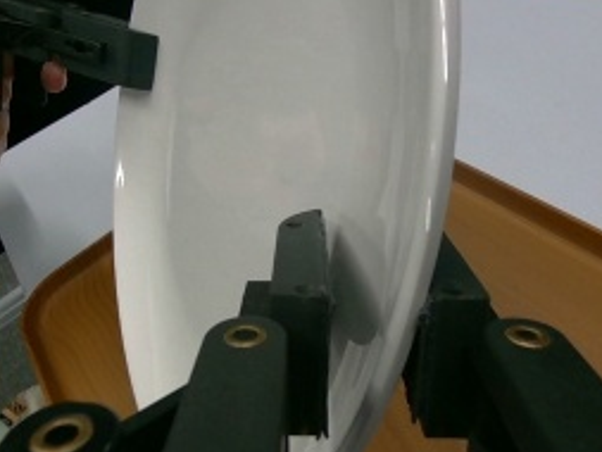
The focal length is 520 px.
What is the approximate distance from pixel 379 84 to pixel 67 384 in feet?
0.91

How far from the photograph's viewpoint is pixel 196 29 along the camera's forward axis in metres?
0.20

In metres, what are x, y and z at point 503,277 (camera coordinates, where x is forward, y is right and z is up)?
(0.261, 0.103, -0.026)

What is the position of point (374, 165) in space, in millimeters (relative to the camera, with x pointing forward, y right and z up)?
(92, 13, 11)

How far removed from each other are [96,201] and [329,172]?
0.35m

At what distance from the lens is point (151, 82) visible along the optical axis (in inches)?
8.94

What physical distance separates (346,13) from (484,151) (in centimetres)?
25.4

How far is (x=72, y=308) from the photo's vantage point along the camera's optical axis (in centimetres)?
33.9

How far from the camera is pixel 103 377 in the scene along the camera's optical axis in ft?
0.96

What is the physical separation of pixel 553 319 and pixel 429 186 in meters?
0.20

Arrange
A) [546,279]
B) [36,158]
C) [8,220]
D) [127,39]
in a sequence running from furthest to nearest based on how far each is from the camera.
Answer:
1. [36,158]
2. [8,220]
3. [546,279]
4. [127,39]

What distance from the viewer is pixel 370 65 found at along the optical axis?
0.10 meters

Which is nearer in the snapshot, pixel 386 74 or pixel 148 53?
pixel 386 74

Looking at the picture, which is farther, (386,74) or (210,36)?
(210,36)

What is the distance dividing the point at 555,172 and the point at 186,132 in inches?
8.64

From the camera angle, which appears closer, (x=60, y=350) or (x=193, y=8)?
(x=193, y=8)

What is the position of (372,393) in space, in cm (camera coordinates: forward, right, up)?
(7.9, 1.1, -2.6)

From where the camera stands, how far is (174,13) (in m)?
0.21

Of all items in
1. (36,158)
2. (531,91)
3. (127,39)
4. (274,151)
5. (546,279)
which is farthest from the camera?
(36,158)

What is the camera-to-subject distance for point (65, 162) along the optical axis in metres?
0.47

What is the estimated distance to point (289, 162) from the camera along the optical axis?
0.14m

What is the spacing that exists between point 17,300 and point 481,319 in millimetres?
1607

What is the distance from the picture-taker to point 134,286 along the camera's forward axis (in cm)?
22.4
